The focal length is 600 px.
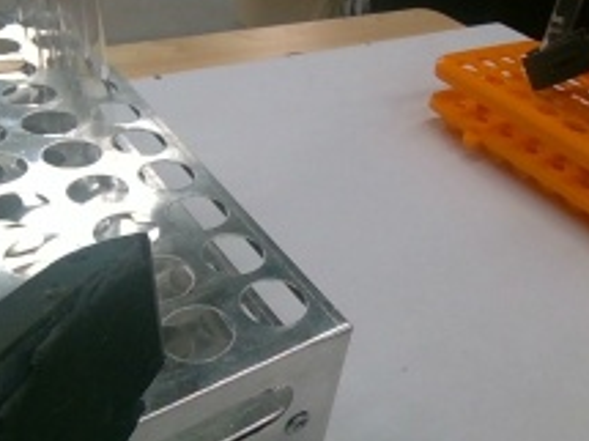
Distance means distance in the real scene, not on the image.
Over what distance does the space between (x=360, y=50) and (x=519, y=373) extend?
13.81 inches

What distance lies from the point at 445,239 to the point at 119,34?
6.299ft

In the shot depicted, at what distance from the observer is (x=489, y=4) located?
1.388 metres

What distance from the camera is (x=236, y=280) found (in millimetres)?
178

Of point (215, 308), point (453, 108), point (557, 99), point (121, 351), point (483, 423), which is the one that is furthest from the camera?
point (453, 108)

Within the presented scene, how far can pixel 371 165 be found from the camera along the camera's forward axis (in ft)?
1.231

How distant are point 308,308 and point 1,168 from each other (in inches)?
4.36

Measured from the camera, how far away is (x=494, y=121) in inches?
15.48

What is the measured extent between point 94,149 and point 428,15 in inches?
22.41

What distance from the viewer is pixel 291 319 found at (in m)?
0.174

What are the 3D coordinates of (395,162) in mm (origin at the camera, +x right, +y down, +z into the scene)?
(66, -37, 381)

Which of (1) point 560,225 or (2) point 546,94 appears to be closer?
(1) point 560,225

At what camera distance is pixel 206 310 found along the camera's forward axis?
166 mm

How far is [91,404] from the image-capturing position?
0.247 feet

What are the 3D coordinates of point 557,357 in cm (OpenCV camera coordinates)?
(12.2, 6.4, 26.0)

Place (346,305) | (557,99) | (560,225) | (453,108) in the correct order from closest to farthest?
(346,305), (560,225), (557,99), (453,108)

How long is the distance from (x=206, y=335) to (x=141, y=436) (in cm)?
3.0

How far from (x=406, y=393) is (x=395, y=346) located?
0.025 metres

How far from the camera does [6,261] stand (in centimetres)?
17.4

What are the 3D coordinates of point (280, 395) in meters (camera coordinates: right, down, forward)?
(-0.004, 0.051, 0.173)

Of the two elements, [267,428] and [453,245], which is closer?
[267,428]

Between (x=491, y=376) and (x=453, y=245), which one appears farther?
(x=453, y=245)

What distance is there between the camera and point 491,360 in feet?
0.839
